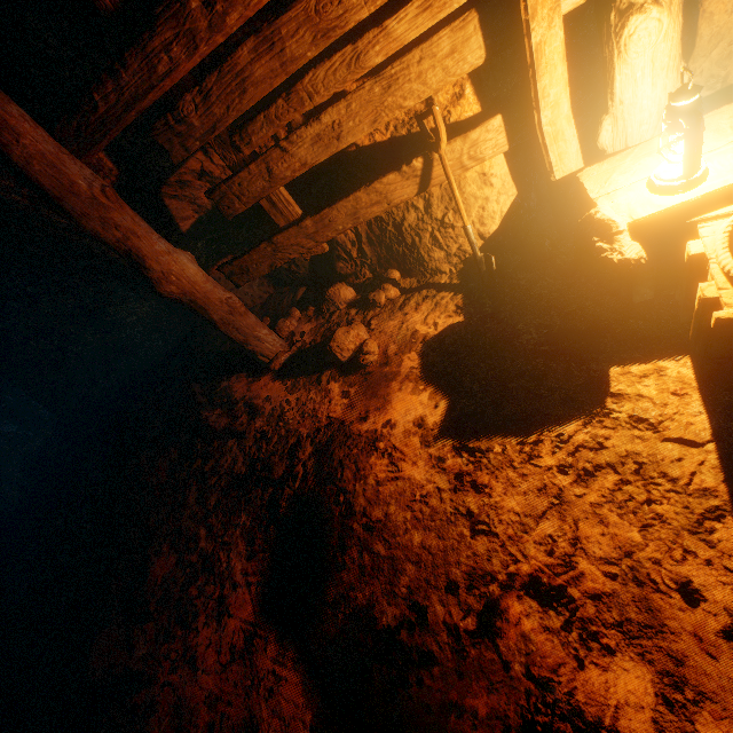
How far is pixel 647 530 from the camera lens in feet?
5.17

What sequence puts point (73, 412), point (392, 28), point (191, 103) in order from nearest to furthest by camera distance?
point (392, 28) → point (191, 103) → point (73, 412)

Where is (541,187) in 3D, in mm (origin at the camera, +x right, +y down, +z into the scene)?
(1428, -1465, 2996)

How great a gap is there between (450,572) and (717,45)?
3.86m

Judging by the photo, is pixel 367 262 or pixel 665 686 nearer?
pixel 665 686

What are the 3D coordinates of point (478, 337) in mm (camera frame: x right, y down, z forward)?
(800, -209, 2625)

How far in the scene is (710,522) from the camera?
148 cm

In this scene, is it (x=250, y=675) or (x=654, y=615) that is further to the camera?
(x=250, y=675)

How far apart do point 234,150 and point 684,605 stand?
3410mm

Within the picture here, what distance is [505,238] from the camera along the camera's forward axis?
9.41 feet

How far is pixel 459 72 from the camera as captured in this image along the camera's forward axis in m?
2.13

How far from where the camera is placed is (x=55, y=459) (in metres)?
5.24

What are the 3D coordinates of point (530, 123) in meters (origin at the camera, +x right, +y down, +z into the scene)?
(1.03, -1.53, 2.30)

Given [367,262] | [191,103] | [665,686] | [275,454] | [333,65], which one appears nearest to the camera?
[665,686]

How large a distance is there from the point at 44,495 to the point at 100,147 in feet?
15.4

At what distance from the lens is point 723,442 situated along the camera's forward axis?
5.29 feet

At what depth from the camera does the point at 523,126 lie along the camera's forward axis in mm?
2322

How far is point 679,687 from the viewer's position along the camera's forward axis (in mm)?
1304

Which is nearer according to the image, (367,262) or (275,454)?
(275,454)

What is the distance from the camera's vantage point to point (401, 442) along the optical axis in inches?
94.7

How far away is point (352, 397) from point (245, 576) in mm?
1548

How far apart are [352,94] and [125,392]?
511 centimetres

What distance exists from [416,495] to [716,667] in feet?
4.31
